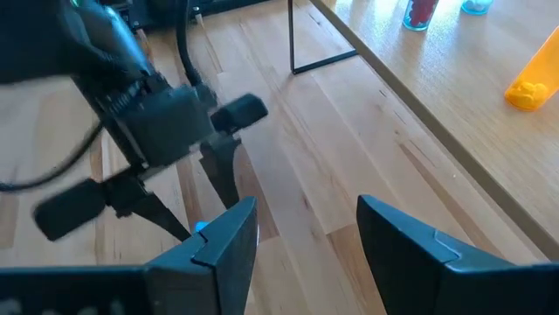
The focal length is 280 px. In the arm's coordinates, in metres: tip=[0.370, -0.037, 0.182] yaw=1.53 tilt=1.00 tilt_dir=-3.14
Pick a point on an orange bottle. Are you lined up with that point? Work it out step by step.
Orange bottle: pixel (534, 87)
Spot straight below the gripper: (308, 299)
Gap right in the image ≈ 0.147 m
Gap up in the image ≈ 0.094 m
Image right, in the arm's axes = (cos(yaw), sin(yaw)) = (cos(1.53), sin(1.53)) = (0.041, 0.999)
Image up, in the arm's axes = (-sin(yaw), cos(yaw)) = (-0.999, 0.041)
Move = gap right · image right + gap up · image up = 0.147 · (0.041, 0.999) + 0.094 · (-0.999, 0.041) = (-0.088, 0.151) m
New position = tip + move = (0.370, -0.037) + (-0.088, 0.151) = (0.282, 0.114) m
Length of the move = √((-0.088)² + 0.151²) = 0.175 m
Lined up (within 0.02 m)? 0.175 ≥ 0.02, so no
